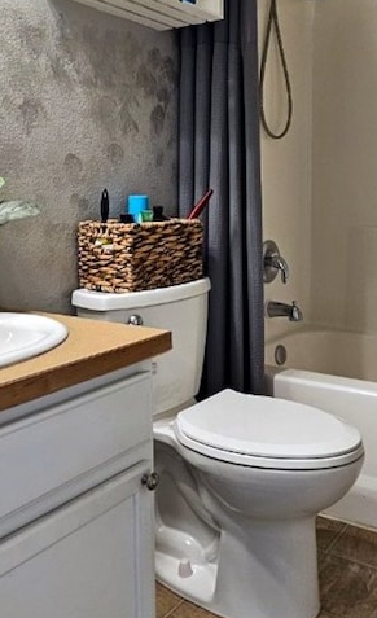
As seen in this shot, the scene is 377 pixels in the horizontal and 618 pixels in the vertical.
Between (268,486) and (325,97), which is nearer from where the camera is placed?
(268,486)

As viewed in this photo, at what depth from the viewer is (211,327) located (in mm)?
1877

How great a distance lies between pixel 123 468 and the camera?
1098 millimetres

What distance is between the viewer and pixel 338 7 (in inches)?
92.2

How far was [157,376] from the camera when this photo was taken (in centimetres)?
162

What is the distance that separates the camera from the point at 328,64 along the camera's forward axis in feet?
7.94

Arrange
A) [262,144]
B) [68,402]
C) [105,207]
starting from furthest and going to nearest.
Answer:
[262,144]
[105,207]
[68,402]

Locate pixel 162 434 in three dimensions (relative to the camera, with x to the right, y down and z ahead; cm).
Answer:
(-6, 30, 158)

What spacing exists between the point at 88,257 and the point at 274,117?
1127 mm

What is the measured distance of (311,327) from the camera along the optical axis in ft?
8.33

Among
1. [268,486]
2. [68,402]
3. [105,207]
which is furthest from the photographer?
[105,207]

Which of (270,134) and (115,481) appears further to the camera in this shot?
(270,134)

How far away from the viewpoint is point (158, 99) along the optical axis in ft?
5.94

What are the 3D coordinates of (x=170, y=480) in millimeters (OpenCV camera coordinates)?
(-39, 436, 1706)

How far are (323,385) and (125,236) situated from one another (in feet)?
2.63

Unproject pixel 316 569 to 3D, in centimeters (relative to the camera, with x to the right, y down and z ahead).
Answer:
(33, 63, 160)

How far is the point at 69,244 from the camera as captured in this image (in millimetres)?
1611

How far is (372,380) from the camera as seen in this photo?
2461 millimetres

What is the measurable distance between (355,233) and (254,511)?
1.40 metres

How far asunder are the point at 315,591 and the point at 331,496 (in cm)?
32

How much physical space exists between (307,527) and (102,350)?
81 cm

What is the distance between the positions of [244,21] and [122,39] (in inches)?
14.7

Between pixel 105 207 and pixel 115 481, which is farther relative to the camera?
pixel 105 207
